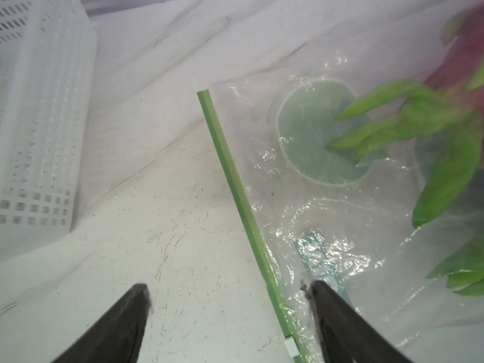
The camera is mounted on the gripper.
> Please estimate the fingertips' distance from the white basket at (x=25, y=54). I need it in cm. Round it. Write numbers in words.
Twenty-three centimetres
